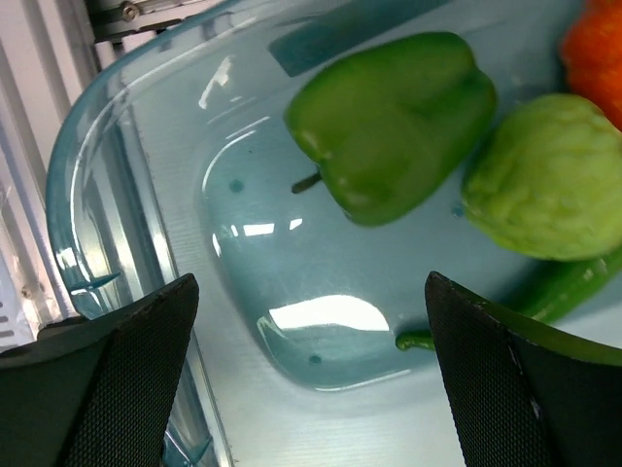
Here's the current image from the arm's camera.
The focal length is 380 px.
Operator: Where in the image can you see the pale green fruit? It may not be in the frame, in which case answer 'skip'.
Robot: (549, 180)
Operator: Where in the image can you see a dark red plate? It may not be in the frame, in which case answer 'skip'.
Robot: skip
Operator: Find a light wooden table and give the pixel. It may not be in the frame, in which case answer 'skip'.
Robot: skip
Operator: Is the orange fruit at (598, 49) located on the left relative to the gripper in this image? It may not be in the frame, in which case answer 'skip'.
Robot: no
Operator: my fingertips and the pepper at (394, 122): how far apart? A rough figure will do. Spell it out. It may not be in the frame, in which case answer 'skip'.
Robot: seven centimetres
